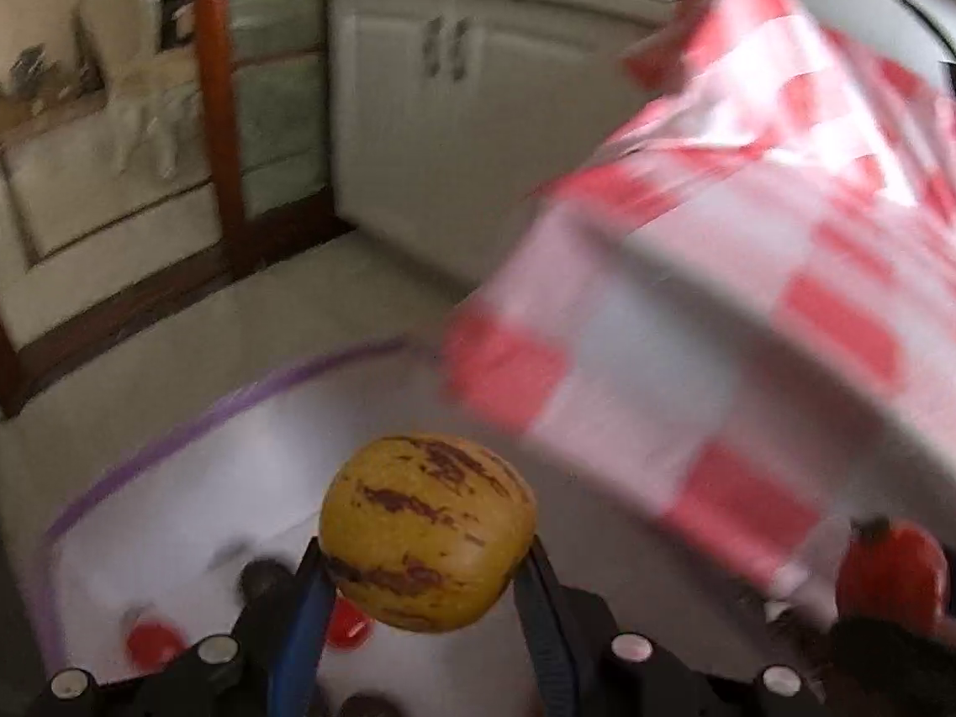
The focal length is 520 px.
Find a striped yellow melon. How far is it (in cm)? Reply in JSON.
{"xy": [427, 524], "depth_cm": 9.3}
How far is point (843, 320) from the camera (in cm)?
14.8
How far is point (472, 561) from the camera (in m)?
0.093
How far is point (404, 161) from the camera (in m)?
1.108
